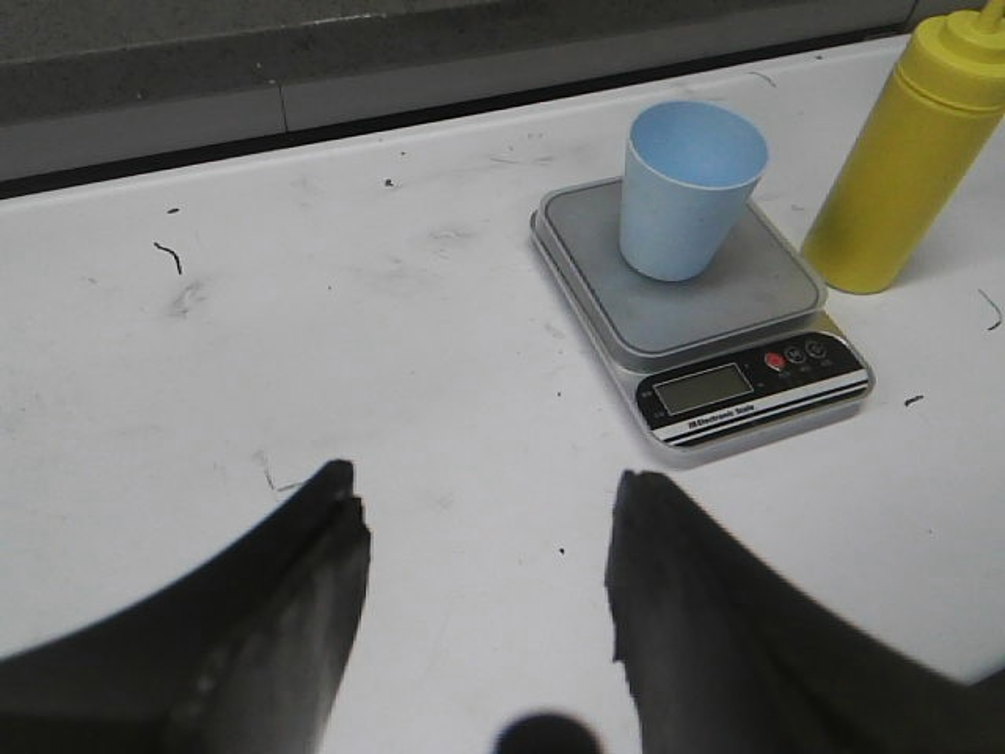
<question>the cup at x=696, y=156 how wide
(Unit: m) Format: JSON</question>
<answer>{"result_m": 0.068}</answer>
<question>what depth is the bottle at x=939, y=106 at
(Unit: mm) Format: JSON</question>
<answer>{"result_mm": 411}</answer>
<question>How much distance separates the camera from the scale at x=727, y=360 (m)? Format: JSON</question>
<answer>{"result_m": 0.448}</answer>
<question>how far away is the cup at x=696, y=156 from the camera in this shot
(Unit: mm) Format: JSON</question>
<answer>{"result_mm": 445}</answer>
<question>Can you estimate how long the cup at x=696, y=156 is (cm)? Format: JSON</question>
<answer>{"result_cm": 10.0}</answer>
